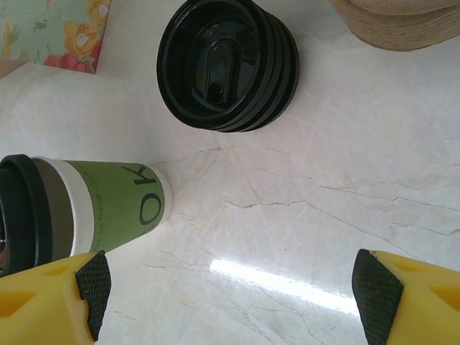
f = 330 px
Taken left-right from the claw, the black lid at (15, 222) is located 5.1 inches left.
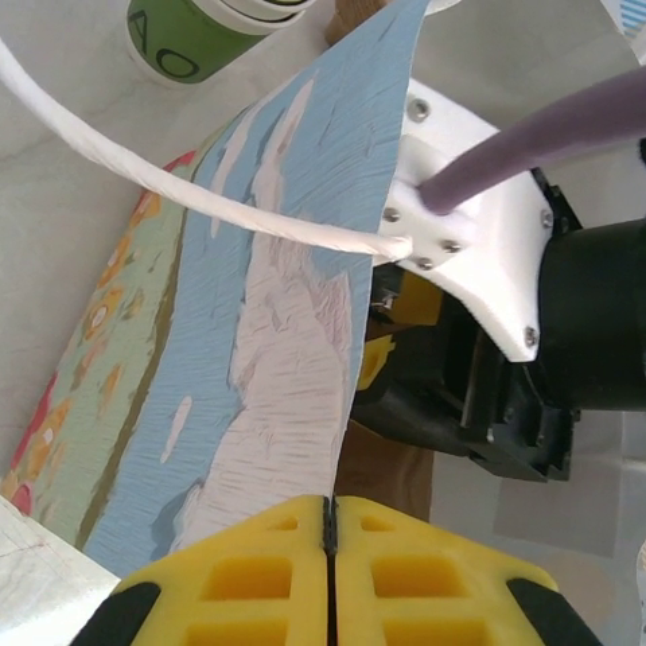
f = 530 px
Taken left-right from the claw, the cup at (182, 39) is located 3.4 inches left.
